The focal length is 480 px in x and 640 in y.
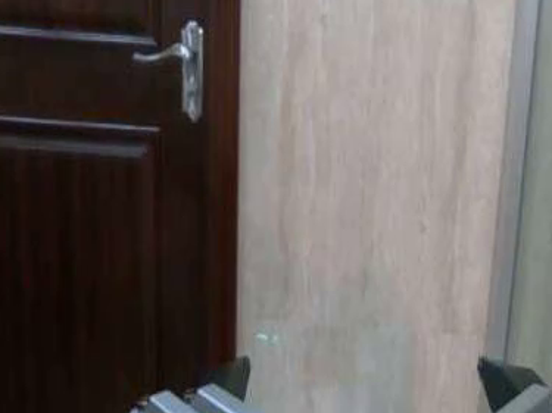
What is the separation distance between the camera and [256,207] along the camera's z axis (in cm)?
93.8

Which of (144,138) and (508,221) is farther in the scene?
(144,138)

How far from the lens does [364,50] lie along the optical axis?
34.55 inches

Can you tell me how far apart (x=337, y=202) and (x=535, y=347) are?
406 millimetres

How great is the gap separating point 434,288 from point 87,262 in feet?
2.439

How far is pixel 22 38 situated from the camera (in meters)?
1.053

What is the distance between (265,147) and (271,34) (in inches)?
6.20

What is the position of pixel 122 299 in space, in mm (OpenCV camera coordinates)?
(-329, 153, 1102)

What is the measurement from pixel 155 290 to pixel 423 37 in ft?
2.267

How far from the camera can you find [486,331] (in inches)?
35.73

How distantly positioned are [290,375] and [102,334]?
1.445 feet

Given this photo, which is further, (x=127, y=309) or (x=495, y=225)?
(x=127, y=309)

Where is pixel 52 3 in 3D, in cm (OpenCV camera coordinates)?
(-44.5, -30.8, 103.7)

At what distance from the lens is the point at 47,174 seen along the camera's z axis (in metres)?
1.083

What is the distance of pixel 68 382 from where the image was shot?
1.144 meters

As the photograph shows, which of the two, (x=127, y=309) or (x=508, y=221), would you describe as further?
(x=127, y=309)

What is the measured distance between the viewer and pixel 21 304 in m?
1.129

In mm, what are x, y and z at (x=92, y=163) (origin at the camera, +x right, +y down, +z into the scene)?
(-381, -68, 1070)

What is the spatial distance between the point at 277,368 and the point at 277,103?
396mm

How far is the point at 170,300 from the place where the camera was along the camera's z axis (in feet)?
3.571

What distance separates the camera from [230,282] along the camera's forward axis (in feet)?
3.085
